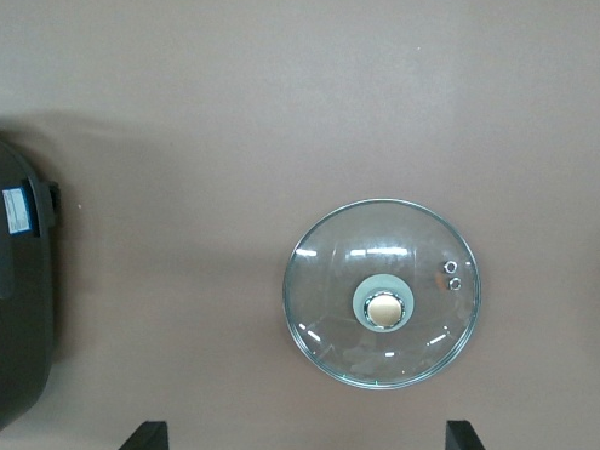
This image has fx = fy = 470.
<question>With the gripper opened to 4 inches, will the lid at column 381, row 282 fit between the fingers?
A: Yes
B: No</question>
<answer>B</answer>
